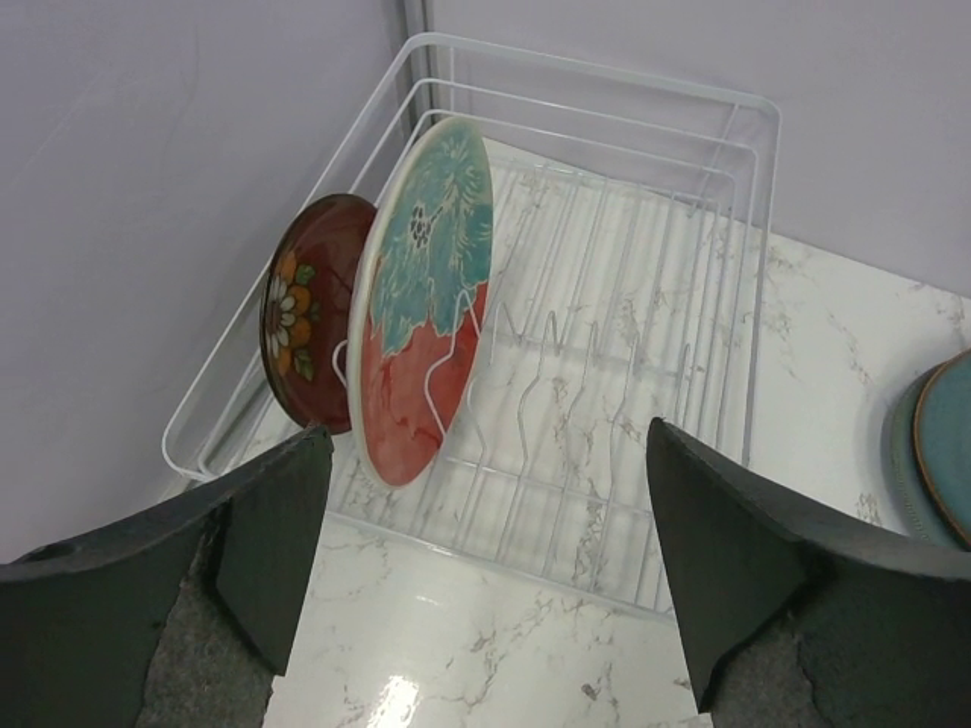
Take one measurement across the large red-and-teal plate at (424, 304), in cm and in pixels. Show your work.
Actual span ≈ 20.3 cm
Opposite edges: (384, 481), (456, 118)
Apparent span = sqrt((456 - 384)^2 + (481 - 118)^2) = 370 px
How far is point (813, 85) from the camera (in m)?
0.428
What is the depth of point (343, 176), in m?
0.520
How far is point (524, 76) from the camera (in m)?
0.525
